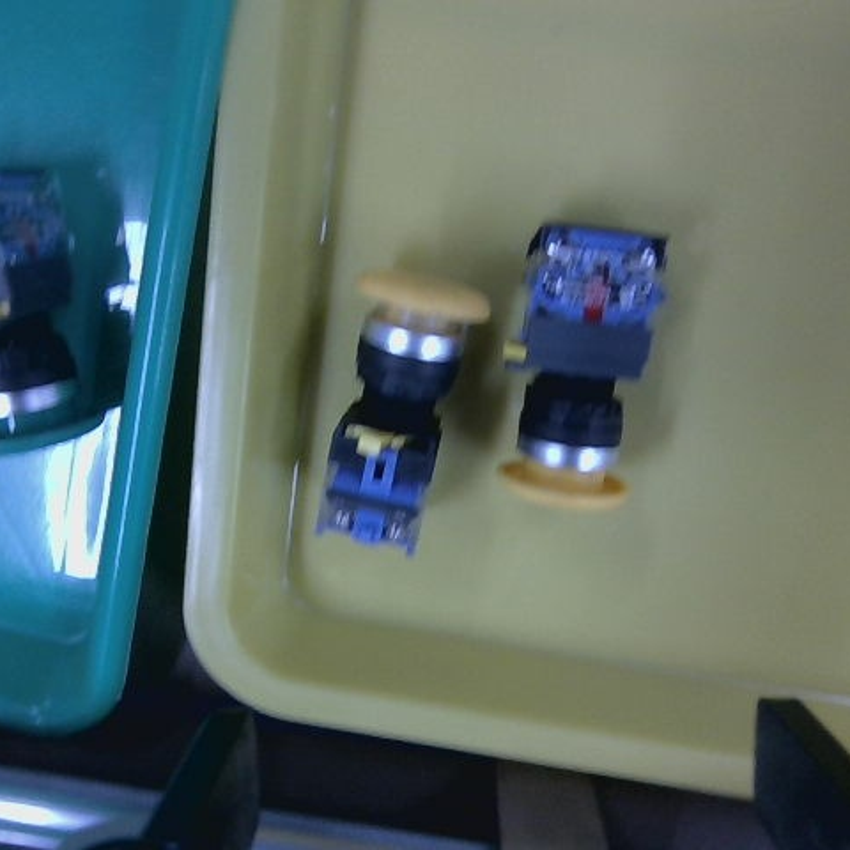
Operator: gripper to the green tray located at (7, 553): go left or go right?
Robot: left
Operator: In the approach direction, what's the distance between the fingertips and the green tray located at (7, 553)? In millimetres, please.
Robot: 117
